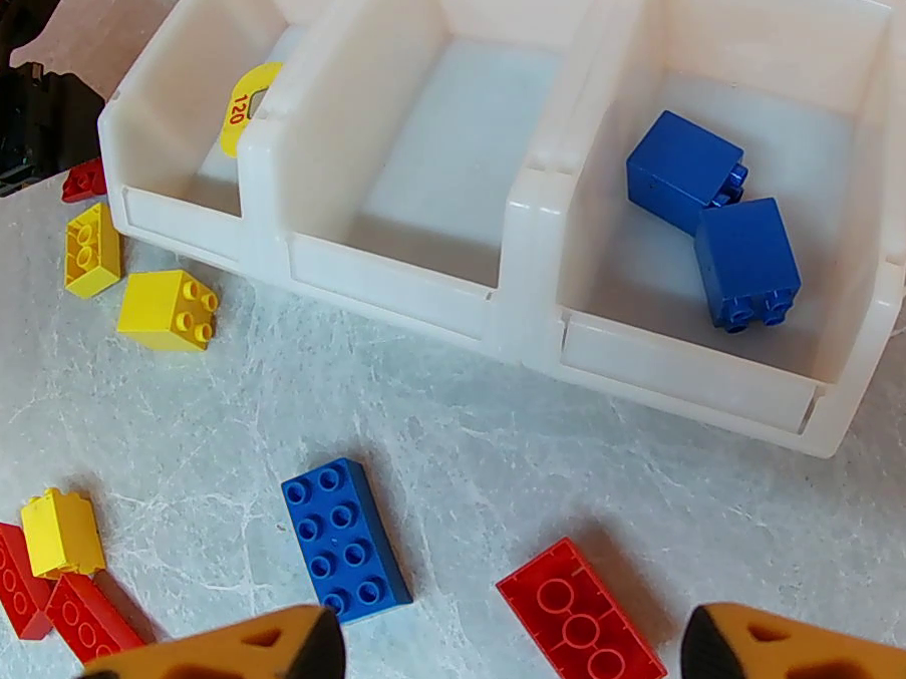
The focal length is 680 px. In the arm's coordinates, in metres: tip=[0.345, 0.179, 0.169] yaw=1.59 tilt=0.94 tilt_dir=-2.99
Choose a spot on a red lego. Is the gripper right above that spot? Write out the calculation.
Red lego: at (584, 632)
Spot straight below the gripper: (575, 599)
Error right in the image ≈ 0.003 m
Error up in the image ≈ -0.012 m
Image right, in the arm's axes = (cos(yaw), sin(yaw)) = (cos(1.59), sin(1.59)) = (-0.019, 1.000)
Image up, in the arm's axes = (-sin(yaw), cos(yaw)) = (-1.000, -0.019)
Move = error right · image right + error up · image up = 0.003 · (-0.019, 1.000) + (-0.012) · (-1.000, -0.019) = (0.012, 0.003) m
Goal = tip + move = (0.345, 0.179) + (0.012, 0.003) = (0.357, 0.182) m
Length of the move = √(0.012² + 0.003²) = 0.012 m
Lined up (within 0.02 m)? 0.012 < 0.02, so yes
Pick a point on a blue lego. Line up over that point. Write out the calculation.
Blue lego: at (343, 540)
Spot straight below the gripper: (575, 599)
Error right in the image ≈ -0.090 m
Error up in the image ≈ 0.023 m
Image right, in the arm's axes = (cos(yaw), sin(yaw)) = (cos(1.59), sin(1.59)) = (-0.019, 1.000)
Image up, in the arm's axes = (-sin(yaw), cos(yaw)) = (-1.000, -0.019)
Move = error right · image right + error up · image up = -0.090 · (-0.019, 1.000) + 0.023 · (-1.000, -0.019) = (-0.021, -0.090) m
Goal = tip + move = (0.345, 0.179) + (-0.021, -0.090) = (0.324, 0.089) m
Length of the move = √((-0.021)² + (-0.090)²) = 0.092 m
Lined up before moving (within 0.02 m)? 0.092 ≥ 0.02, so no
